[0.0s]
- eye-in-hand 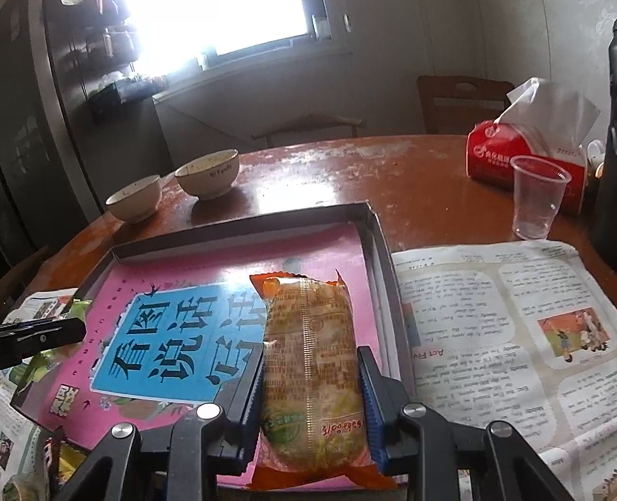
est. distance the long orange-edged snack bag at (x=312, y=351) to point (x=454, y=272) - 16.8 cm.
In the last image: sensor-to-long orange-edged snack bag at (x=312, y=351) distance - 10.0 cm.
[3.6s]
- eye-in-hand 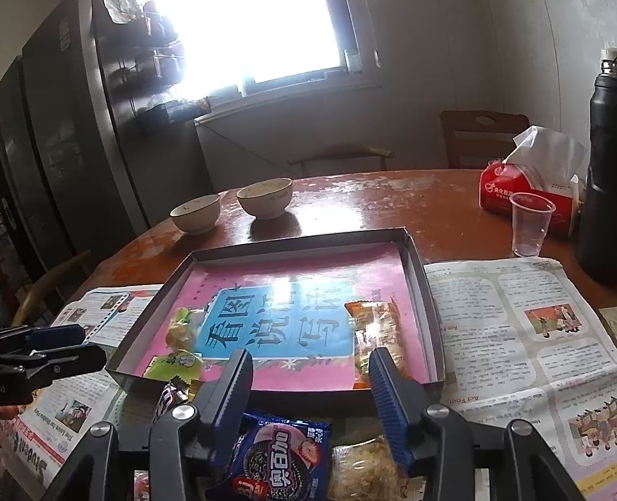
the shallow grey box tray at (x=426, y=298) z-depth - 24.3 cm.
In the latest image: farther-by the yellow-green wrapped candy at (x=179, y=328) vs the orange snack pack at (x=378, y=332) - 4.4 cm.
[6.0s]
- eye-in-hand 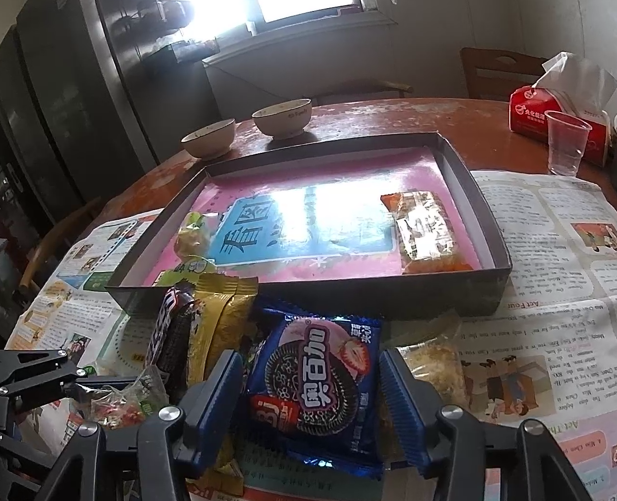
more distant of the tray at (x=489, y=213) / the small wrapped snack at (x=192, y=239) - The small wrapped snack.
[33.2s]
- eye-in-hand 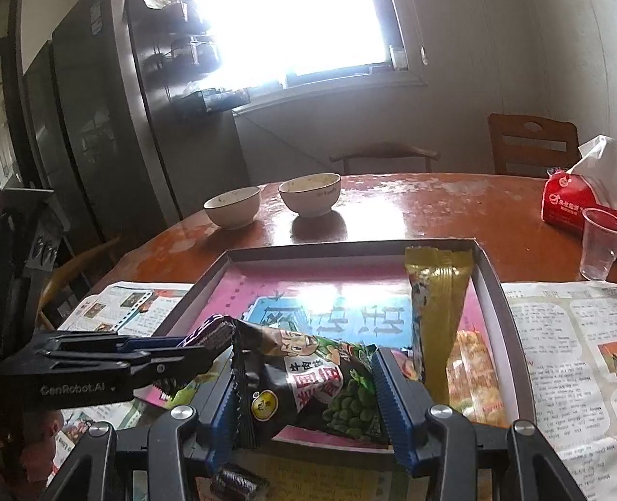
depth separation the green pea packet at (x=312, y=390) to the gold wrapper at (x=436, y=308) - 4.4 cm.
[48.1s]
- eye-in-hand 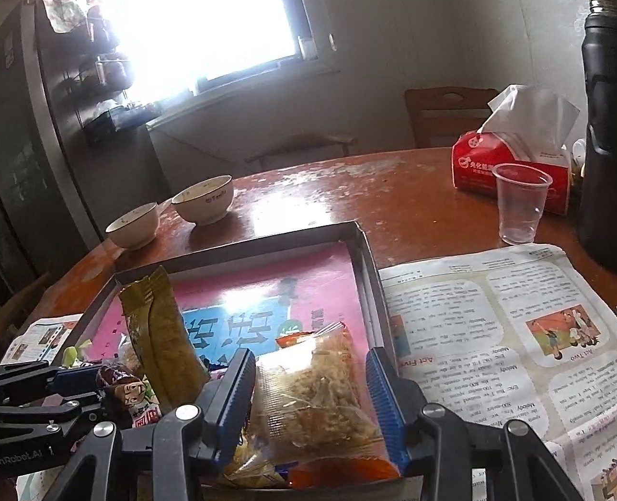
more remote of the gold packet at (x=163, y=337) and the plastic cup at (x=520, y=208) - The plastic cup.
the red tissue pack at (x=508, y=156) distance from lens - 30.8 cm.
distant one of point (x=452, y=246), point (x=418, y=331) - Point (x=452, y=246).
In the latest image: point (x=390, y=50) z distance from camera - 102.1 cm.
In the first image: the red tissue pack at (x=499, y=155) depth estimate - 31.2 cm.
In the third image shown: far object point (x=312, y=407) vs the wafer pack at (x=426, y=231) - The wafer pack at (x=426, y=231).
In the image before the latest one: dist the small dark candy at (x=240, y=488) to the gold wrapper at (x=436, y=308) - 14.9 cm.
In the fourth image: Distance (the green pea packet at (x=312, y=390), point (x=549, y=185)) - 46.8 cm.
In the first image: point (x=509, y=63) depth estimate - 78.3 cm.
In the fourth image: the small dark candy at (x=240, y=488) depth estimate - 12.3 cm.
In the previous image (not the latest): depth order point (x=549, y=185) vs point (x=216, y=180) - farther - Point (x=216, y=180).
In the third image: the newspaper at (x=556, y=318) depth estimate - 13.5 cm.
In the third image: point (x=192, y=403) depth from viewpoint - 7.8 cm.
